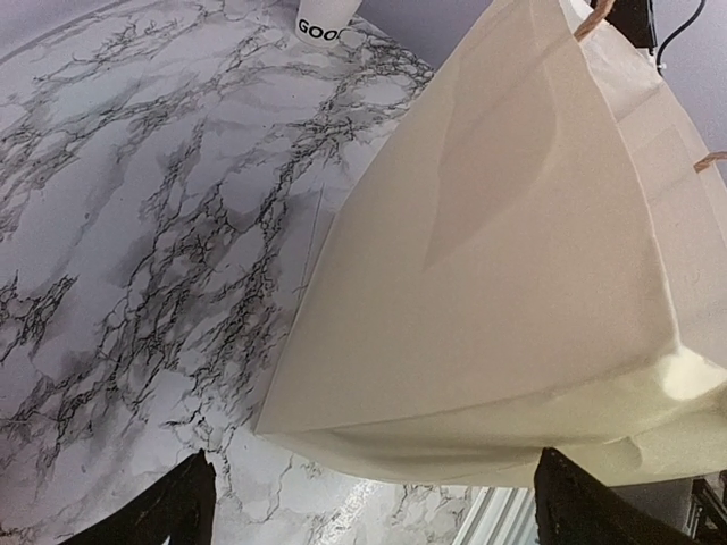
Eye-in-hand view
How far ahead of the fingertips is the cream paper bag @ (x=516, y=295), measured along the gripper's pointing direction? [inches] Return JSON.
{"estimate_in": 0.6}
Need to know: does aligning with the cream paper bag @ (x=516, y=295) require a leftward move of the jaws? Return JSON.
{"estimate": false}
